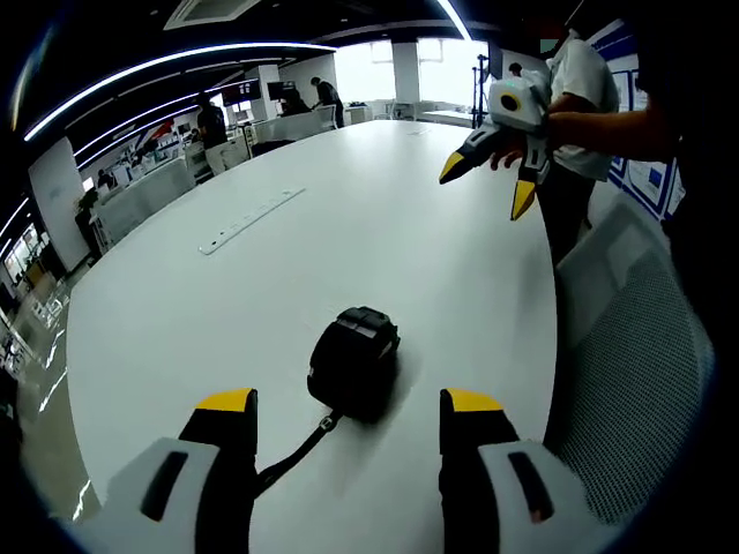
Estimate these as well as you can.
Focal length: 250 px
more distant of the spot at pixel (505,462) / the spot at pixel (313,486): The spot at pixel (313,486)
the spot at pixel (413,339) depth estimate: 0.251m
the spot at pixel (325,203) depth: 0.506m
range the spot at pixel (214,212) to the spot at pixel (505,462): 0.704m
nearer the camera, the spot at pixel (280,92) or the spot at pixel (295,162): The spot at pixel (295,162)
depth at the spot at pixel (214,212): 0.553m
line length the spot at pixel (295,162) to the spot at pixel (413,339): 0.820m
